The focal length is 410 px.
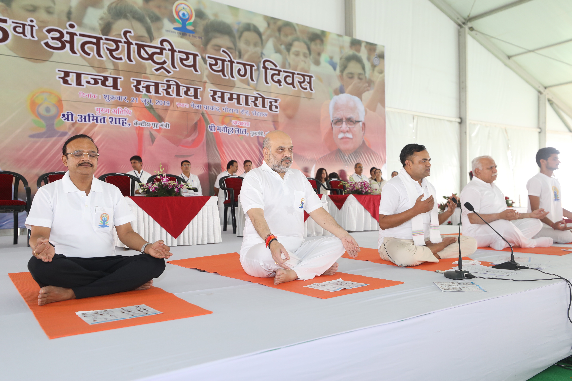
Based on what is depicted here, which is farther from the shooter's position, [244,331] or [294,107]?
[294,107]

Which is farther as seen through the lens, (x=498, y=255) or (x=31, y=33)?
(x=31, y=33)

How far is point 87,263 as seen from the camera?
6.97ft

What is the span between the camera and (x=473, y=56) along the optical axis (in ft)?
40.6

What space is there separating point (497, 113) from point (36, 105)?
12525mm

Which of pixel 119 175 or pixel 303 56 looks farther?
pixel 303 56

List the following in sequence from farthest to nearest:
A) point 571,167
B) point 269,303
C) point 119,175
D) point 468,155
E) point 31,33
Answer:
point 571,167
point 468,155
point 31,33
point 119,175
point 269,303

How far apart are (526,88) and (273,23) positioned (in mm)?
9819

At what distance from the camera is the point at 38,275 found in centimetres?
193

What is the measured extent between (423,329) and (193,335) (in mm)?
894

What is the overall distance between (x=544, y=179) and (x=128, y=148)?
589cm

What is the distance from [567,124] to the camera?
14492 millimetres

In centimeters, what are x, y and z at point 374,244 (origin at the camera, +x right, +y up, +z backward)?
(99, -60, -462)

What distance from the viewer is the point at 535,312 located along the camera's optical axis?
2.06 metres

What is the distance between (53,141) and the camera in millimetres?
6234

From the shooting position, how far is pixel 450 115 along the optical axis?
1189 cm

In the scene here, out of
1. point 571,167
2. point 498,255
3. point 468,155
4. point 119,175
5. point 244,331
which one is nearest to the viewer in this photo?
point 244,331

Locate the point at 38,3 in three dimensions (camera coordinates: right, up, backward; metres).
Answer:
(-3.70, 2.80, -6.17)

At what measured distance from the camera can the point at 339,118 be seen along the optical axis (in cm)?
924

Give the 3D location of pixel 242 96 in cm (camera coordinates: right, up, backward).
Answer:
(-83, 182, -798)

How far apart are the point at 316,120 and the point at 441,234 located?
459 cm

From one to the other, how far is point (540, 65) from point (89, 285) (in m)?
14.7

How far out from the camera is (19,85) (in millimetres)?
6020
